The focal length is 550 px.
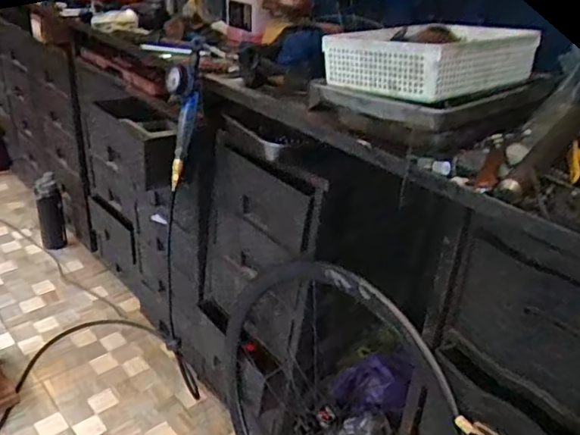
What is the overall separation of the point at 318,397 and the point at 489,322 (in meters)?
0.45

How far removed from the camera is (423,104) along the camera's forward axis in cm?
80.9

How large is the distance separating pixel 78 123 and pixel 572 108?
152.2 cm

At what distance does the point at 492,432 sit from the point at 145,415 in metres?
0.95

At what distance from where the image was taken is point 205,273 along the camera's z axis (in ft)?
4.63

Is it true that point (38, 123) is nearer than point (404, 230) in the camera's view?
No

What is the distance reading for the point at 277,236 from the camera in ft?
3.80

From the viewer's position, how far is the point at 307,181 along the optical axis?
3.457ft

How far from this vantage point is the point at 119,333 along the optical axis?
1.72m

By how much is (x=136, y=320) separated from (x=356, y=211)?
103.3 cm

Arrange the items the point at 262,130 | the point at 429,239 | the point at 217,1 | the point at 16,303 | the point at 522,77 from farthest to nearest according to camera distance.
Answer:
the point at 16,303 → the point at 217,1 → the point at 262,130 → the point at 522,77 → the point at 429,239

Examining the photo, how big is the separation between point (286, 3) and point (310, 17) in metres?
0.07

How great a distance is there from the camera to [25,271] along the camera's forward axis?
1.98m

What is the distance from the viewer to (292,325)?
1204 mm

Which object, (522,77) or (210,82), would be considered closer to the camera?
(522,77)

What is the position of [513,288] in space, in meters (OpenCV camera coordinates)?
(0.311, 0.099, 0.768)

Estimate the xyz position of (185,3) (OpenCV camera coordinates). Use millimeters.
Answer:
(-324, -665, 1717)

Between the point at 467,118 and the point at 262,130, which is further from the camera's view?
the point at 262,130

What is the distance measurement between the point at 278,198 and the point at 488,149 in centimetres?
41.5

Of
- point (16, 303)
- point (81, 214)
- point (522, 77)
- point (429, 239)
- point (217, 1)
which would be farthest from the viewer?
point (81, 214)

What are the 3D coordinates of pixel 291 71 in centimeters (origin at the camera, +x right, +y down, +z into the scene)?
(0.4, -30.7, 116.4)

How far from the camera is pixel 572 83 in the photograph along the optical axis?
94.0 centimetres

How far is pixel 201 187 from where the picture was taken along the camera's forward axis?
4.374 ft
